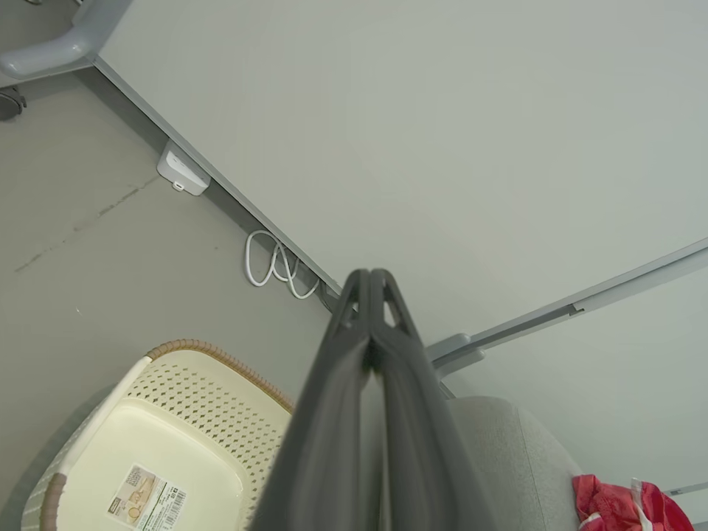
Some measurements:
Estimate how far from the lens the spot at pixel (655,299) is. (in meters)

~0.731 metres

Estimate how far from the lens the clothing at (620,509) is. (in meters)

~0.489 metres

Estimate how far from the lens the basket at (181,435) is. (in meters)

~0.496 metres

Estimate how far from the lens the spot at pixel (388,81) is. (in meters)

~0.549 metres

